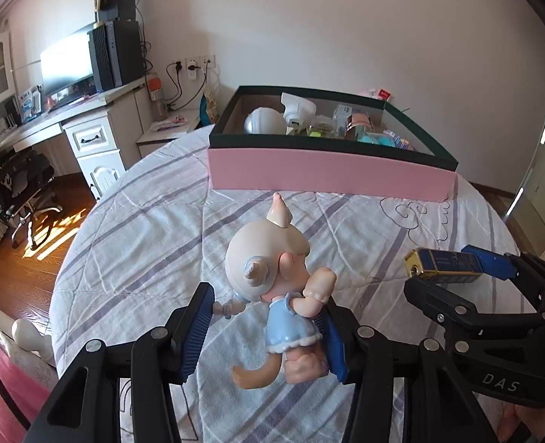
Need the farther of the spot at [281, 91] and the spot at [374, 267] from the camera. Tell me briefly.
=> The spot at [281, 91] is farther.
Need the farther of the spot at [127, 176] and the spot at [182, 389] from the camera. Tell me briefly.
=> The spot at [127, 176] is farther.
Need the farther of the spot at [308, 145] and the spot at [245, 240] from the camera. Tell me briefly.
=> The spot at [308, 145] is farther.
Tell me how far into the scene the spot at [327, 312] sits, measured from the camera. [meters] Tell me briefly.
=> 0.09 m, roughly.
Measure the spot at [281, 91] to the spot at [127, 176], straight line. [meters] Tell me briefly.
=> Roughly 0.29 m in a straight line.
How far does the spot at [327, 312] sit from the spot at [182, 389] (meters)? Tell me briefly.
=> It's about 0.09 m.
